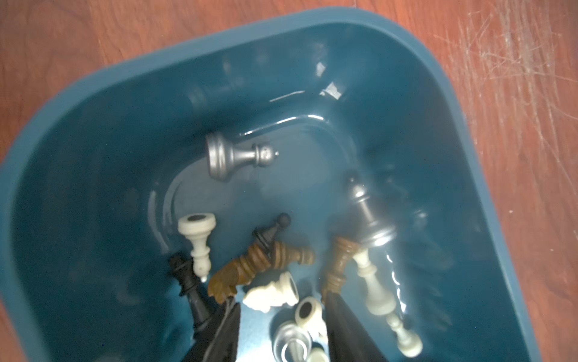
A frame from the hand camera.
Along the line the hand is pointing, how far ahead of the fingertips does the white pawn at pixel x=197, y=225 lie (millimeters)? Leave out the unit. 31
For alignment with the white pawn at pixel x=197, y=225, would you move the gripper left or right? left
